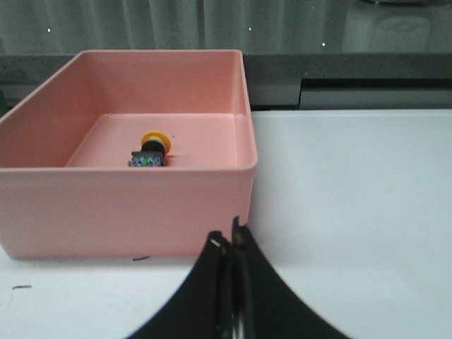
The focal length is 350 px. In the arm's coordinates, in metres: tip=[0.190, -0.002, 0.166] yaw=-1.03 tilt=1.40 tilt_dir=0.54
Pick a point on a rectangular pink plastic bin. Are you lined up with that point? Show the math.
Rectangular pink plastic bin: pixel (74, 200)
Going straight down, the gripper lands: below the image
Error right in the image ≈ -0.125 m
Error up in the image ≈ 0.141 m
Image right, in the arm's axes = (cos(yaw), sin(yaw)) = (cos(-1.03), sin(-1.03)) = (0.515, -0.857)
Image up, in the arm's axes = (-sin(yaw), cos(yaw)) = (0.857, 0.515)
Move = error right × image right + error up × image up = -0.125 × (0.515, -0.857) + 0.141 × (0.857, 0.515) = (0.056, 0.180) m
Goal = tip + move = (0.190, -0.002) + (0.056, 0.180) = (0.246, 0.178) m
Length of the move = √(0.056² + 0.180²) = 0.189 m
Lined up (within 0.02 m)? 0.189 ≥ 0.02, so no
